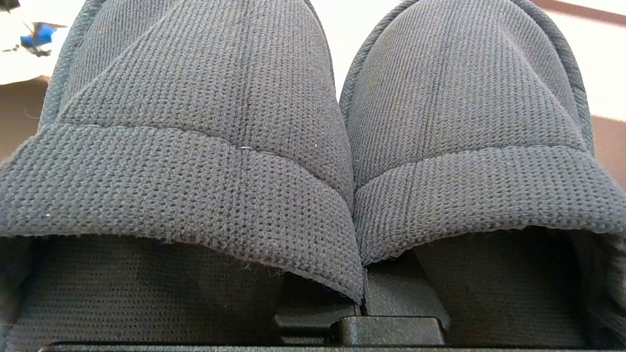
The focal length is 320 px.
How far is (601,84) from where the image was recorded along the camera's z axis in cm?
57.3

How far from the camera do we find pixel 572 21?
1.722ft

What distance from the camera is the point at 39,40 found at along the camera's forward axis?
0.791m

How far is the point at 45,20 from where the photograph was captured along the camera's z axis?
0.868 metres

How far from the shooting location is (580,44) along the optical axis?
542 mm

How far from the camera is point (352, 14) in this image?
694 millimetres

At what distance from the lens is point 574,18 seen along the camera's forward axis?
52.3 centimetres

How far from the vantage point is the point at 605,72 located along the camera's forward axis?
56.2cm
